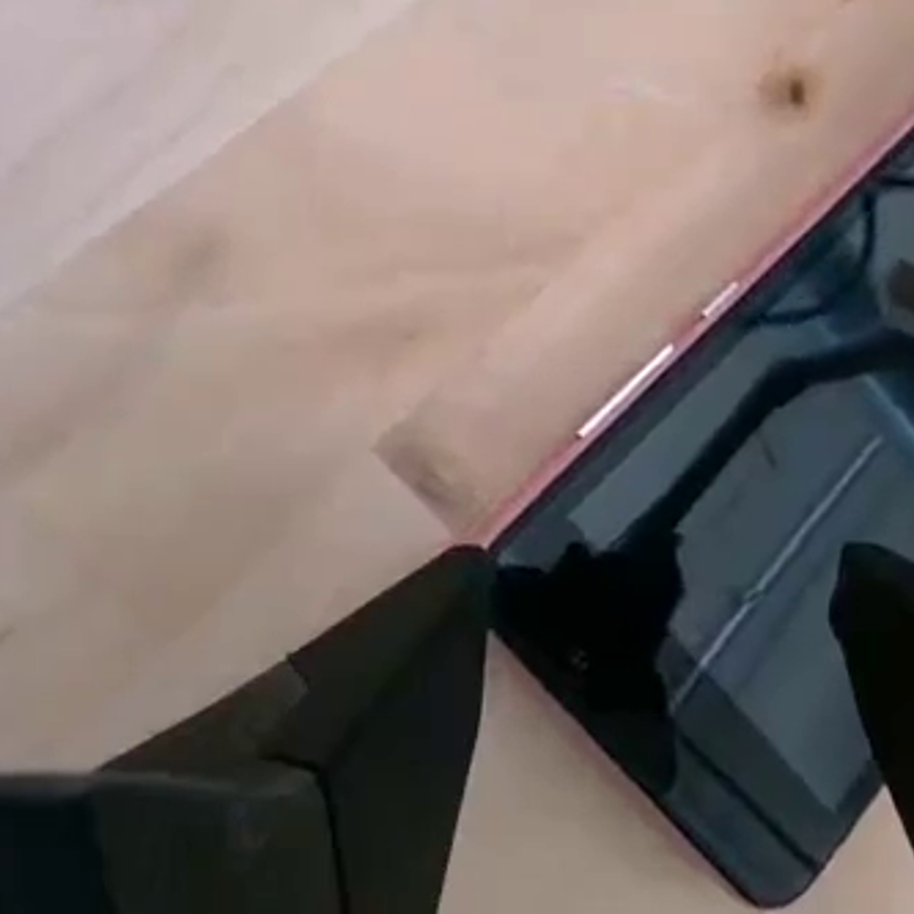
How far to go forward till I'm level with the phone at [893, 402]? about 4.6 cm
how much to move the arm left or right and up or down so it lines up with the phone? 4.0 cm to the right, 0.8 cm up
